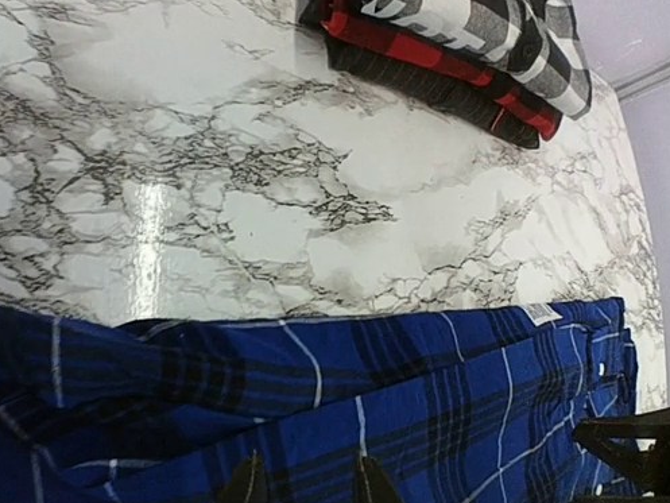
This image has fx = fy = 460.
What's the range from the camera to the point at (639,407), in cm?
49.5
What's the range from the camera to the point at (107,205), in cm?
21.9
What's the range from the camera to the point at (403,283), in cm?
31.3
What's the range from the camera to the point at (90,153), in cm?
21.9
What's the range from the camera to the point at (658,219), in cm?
64.2
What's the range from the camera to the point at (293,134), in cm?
29.1
